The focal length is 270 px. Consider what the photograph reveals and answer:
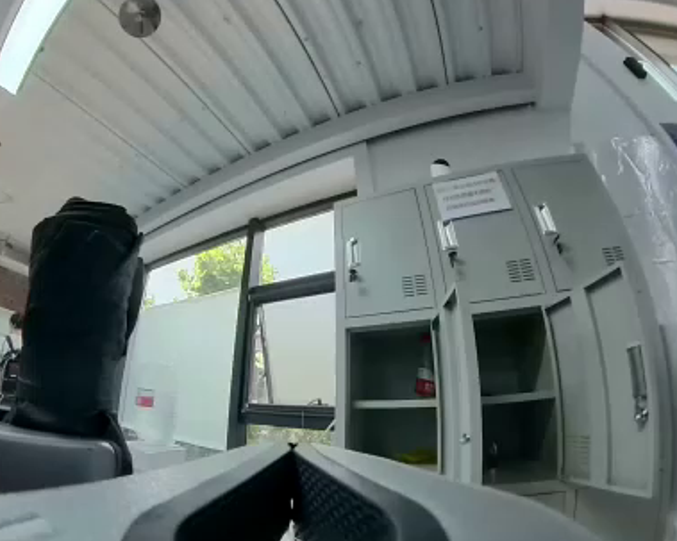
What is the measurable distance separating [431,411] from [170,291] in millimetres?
2488

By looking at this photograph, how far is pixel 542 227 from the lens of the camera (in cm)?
70.2

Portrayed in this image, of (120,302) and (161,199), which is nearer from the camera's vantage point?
(120,302)

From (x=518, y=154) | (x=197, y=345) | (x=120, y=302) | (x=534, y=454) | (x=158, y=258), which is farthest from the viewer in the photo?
(x=158, y=258)

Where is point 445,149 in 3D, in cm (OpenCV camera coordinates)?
(63.3, -71.8, 153.3)

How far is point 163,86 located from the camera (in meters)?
1.39

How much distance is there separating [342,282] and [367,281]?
80 millimetres

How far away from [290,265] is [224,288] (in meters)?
0.62

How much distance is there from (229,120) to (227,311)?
140.7 cm

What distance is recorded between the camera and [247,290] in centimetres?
186.4

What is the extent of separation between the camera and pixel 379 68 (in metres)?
1.50

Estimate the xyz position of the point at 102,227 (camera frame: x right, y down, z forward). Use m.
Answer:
(-0.139, -0.031, 0.128)

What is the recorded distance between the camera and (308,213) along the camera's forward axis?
208.3 centimetres

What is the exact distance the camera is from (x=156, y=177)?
202.0 centimetres

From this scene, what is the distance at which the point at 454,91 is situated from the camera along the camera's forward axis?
60.25 inches

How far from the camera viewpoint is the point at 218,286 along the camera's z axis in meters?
2.12

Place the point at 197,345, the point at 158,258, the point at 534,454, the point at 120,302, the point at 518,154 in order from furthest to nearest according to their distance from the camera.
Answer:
the point at 158,258 > the point at 197,345 > the point at 518,154 > the point at 534,454 > the point at 120,302

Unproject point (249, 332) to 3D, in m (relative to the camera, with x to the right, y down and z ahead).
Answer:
(-0.609, 0.422, 1.739)

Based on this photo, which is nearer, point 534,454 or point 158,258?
point 534,454

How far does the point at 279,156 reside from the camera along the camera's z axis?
71.49 inches

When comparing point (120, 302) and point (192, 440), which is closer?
point (120, 302)

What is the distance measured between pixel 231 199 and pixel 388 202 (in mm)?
1504

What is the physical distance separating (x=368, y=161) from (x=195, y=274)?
5.829 feet
